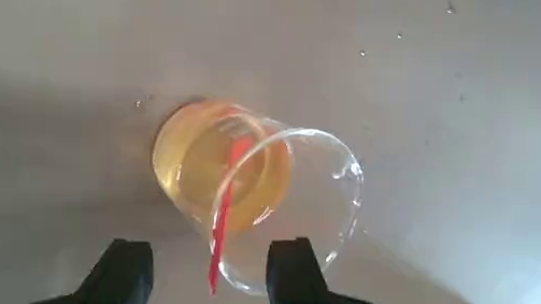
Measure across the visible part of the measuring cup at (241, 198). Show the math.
True span ≈ 11.2 cm
Edges: (154, 172), (351, 232)
Span in the image = √((351 - 154)² + (232 - 172)²) = 206 px
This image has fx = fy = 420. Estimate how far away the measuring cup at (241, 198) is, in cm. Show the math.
Distance = focal length · true span / span in the image = 420 · 11.2 / 206 = 22.8 cm
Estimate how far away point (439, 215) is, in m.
0.383
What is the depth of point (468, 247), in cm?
41.8
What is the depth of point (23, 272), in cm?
22.8
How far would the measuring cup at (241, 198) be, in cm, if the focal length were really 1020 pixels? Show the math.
Distance = focal length · true span / span in the image = 1020 · 11.2 / 206 = 55.5 cm
